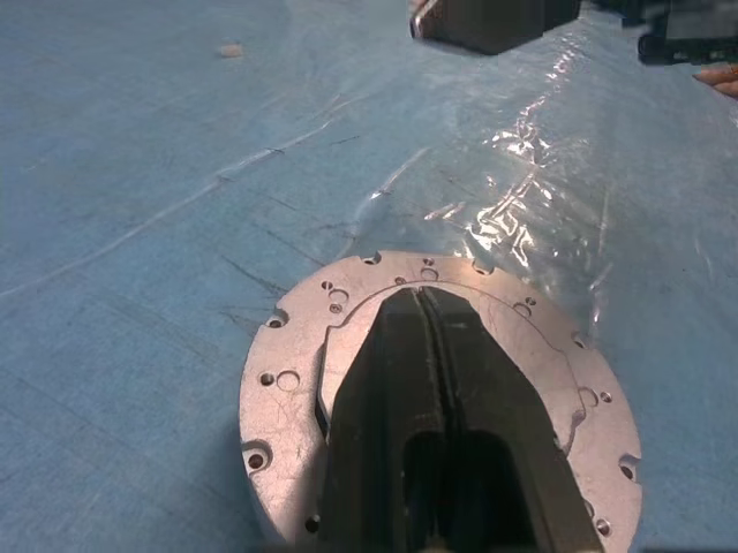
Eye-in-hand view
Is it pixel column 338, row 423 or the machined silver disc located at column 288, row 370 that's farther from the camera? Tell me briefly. The machined silver disc located at column 288, row 370 lies farther out.
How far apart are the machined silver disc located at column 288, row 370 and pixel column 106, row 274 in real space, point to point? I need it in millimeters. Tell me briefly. Around 93 millimetres.
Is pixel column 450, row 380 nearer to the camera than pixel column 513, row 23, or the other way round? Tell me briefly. It looks like pixel column 450, row 380 is nearer.
